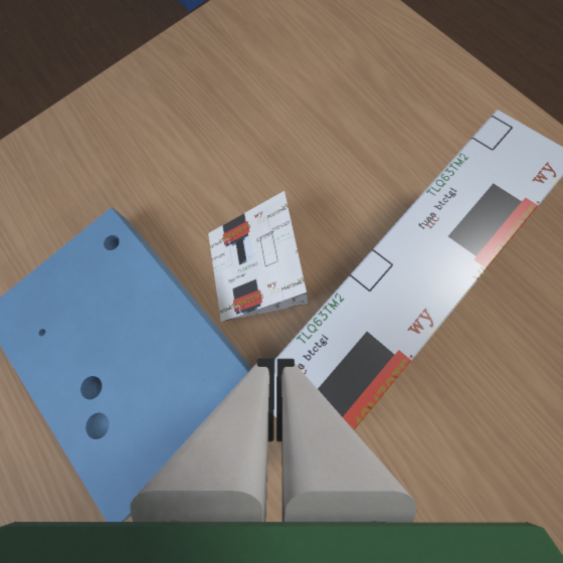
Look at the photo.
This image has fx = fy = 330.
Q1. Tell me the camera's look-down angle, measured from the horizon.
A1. Approximately 74°

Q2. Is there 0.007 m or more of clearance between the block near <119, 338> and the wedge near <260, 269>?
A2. No

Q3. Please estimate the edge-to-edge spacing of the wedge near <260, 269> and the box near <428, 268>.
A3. Approximately 0.017 m

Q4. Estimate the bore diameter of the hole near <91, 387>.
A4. Approximately 0.015 m

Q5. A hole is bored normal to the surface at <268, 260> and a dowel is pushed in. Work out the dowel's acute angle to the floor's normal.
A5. Approximately 30°

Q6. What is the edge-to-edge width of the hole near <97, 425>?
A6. Approximately 0.015 m

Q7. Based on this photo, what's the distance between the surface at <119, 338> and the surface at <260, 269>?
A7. Approximately 0.104 m

